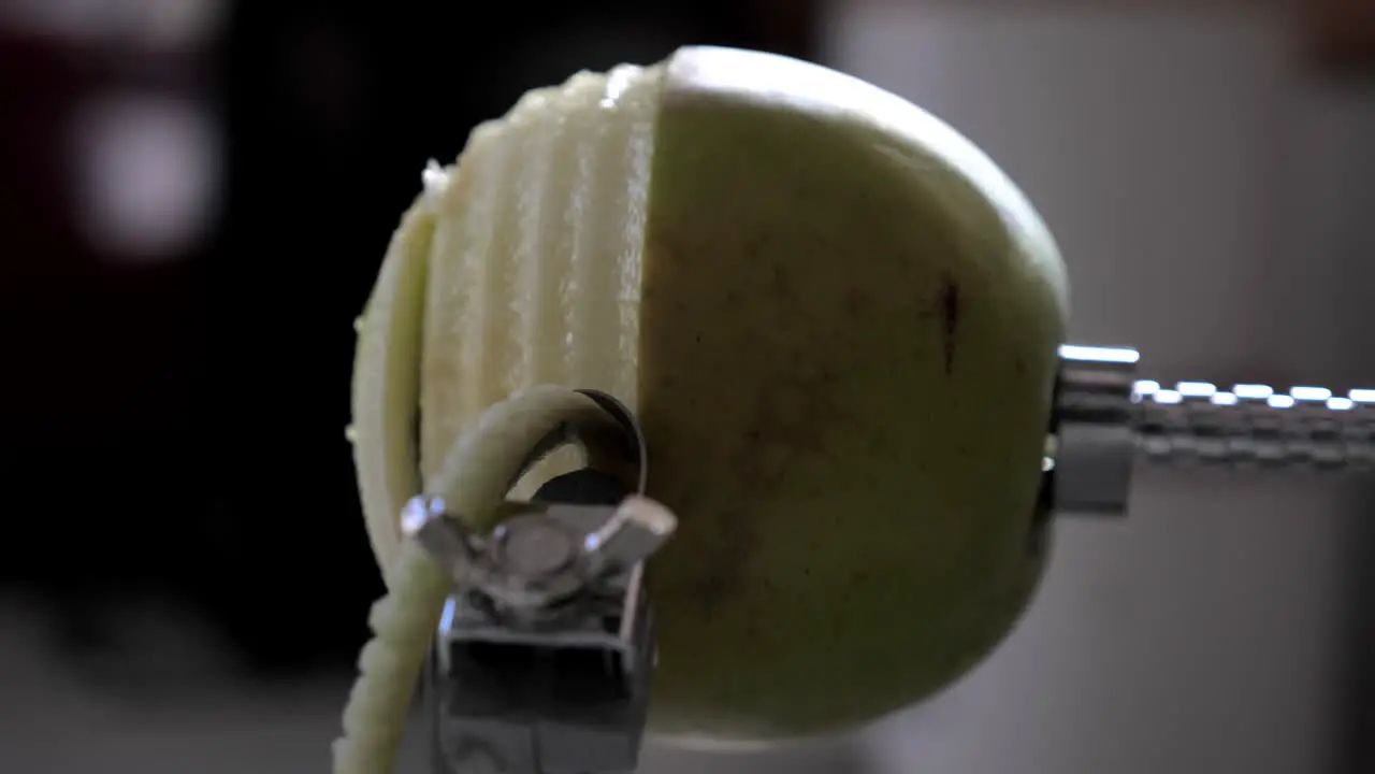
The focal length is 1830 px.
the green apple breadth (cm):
7.9
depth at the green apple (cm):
19.8
